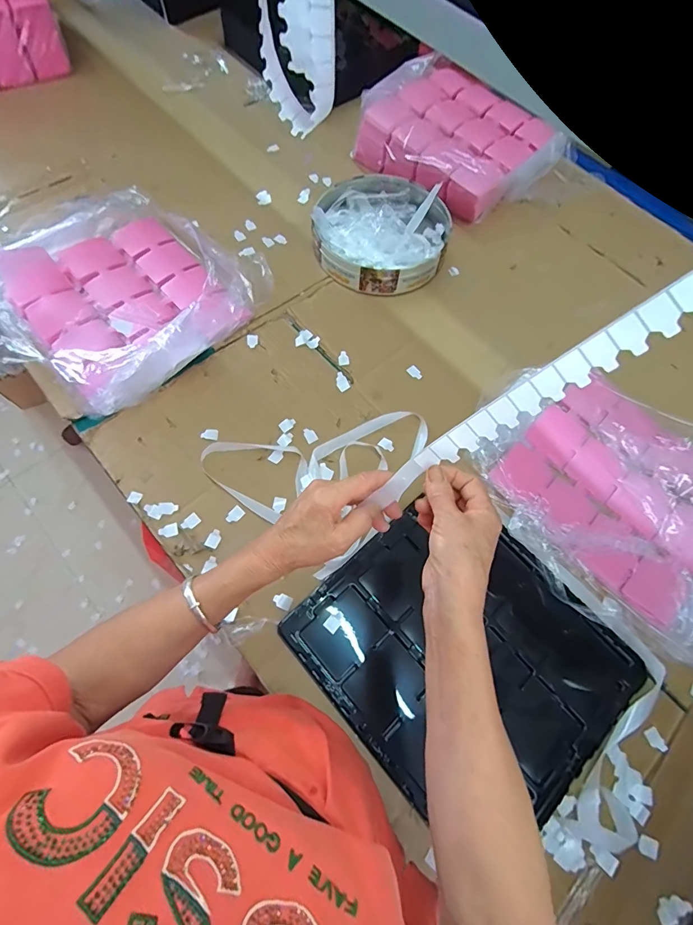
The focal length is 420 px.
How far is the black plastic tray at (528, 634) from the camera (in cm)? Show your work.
Edges: (347, 559), (578, 778)
Physical span ≈ 41.4 cm
Span in pixels = √((578 - 347)² + (778 - 559)²) = 318 px
Depth = focal length × physical span / span in pixels = 420 × 41.4 / 318 = 54.7 cm
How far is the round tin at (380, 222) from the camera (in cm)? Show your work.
Edges: (311, 230), (451, 230)
Physical span ≈ 27.5 cm
Span in pixels = 451 - 311 = 140 px
Depth = focal length × physical span / span in pixels = 420 × 27.5 / 140 = 82.5 cm
